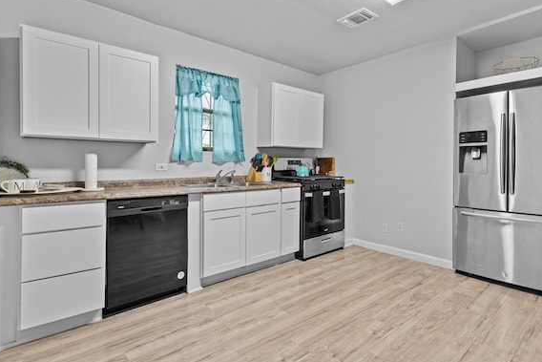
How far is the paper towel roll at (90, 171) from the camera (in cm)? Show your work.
Endpoints: (91, 153), (90, 190)
Physical size ≈ 31.8 cm
Apparent size = √((91 − 90)² + (190 − 153)²) = 37 px
Focal length ≈ 310 px
Depth = focal length × physical size / apparent size = 310 × 31.8 / 37 = 266.4 cm
